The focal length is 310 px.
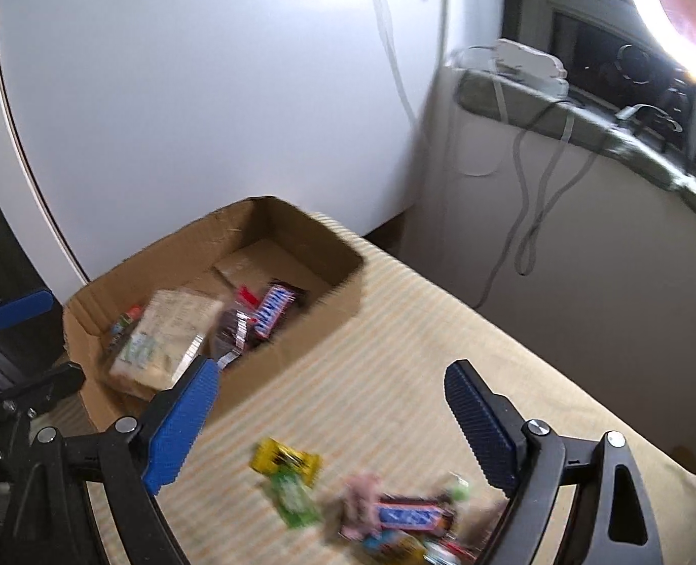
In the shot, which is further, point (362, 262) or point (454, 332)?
point (454, 332)

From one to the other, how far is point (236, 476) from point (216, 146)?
12.15 inches

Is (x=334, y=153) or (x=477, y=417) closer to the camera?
(x=477, y=417)

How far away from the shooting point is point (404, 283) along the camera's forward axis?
1.081 feet

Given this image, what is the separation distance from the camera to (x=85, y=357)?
0.198 metres

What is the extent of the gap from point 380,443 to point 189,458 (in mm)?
150

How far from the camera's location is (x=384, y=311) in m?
0.304

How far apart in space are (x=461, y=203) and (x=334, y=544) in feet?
1.970

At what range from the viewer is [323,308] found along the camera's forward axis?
9.14 inches

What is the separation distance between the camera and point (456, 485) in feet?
0.599

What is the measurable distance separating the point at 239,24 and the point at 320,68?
126 mm

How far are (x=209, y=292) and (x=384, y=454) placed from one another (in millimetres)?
231

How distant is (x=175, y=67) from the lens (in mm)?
198

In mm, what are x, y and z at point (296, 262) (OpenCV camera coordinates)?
(-57, -22, 340)

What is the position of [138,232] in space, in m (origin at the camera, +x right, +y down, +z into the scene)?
(-0.214, -0.051, 0.265)

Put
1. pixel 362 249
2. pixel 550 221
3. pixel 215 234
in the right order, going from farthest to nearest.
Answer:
1. pixel 550 221
2. pixel 362 249
3. pixel 215 234

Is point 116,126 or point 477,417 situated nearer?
point 477,417

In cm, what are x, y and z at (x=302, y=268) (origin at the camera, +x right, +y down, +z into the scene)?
(-4.9, -1.5, 33.5)

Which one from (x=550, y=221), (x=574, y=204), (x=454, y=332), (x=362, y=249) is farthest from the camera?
(x=550, y=221)

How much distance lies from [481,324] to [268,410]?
0.711 ft

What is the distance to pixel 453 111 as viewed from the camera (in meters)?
0.490

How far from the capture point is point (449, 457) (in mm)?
205

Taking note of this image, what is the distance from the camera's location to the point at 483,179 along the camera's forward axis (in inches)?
20.79
